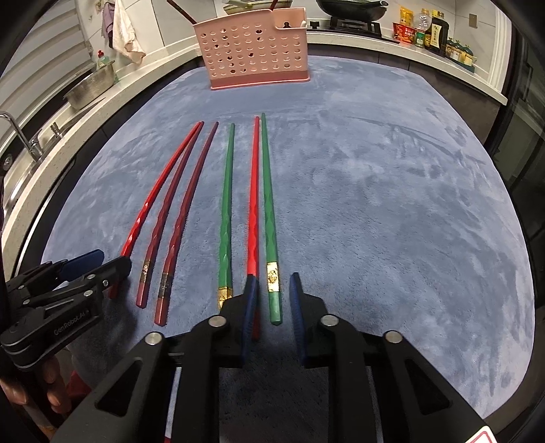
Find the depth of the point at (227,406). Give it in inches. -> 4
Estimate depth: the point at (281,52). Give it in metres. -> 0.25
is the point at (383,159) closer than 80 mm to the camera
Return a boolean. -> false
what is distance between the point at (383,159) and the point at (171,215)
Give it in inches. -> 8
